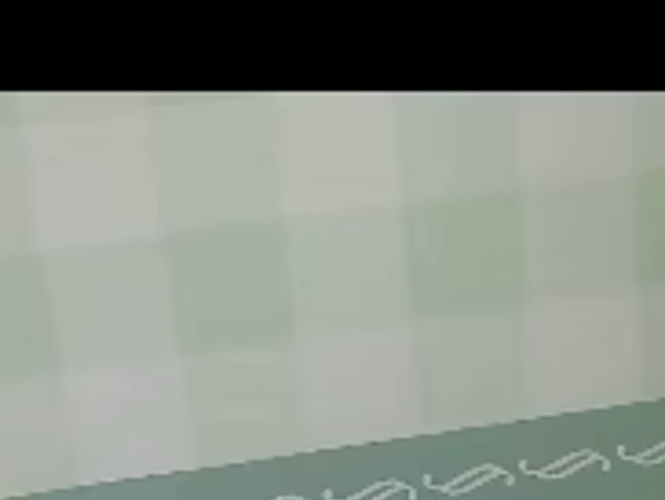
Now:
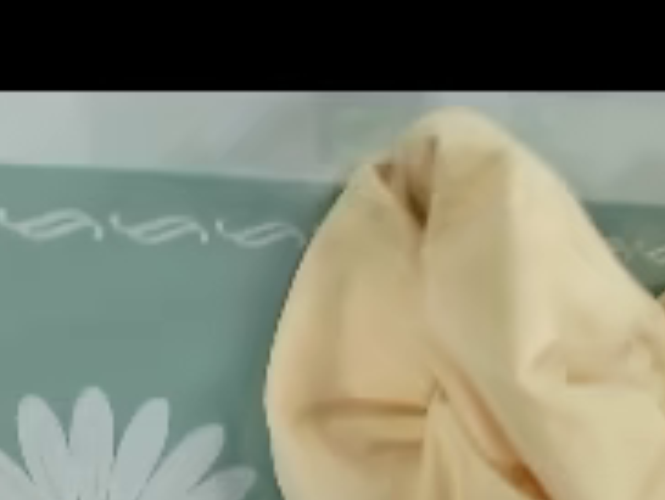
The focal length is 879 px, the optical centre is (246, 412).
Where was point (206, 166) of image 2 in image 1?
[318, 446]
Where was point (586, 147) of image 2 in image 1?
out of view
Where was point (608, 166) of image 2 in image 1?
out of view
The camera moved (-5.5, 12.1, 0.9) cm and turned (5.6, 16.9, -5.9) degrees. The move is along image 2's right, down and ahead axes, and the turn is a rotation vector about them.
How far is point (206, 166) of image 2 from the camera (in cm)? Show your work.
Match in image 1: (318, 446)
Lens distortion: small
With the camera's turn undone = (318, 446) rotated by (-5.6, -16.9, 5.9) degrees = (47, 528)
Disparity in y = 528 − 166 = 362 px
Pixels from centre = 528 − 412 = 116 px
Depth = (focal length × move down − pixels from centre × move ahead) ÷ disparity = (879 × 12.1 − 116 × 0.9) ÷ 362 = (10635.9 − 104.4) ÷ 362 = 10531.5 ÷ 362 = 29.1 cm
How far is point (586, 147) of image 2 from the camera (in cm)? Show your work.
Match in image 1: out of view, so can't triangulate
Depth ≈ 34.2 cm
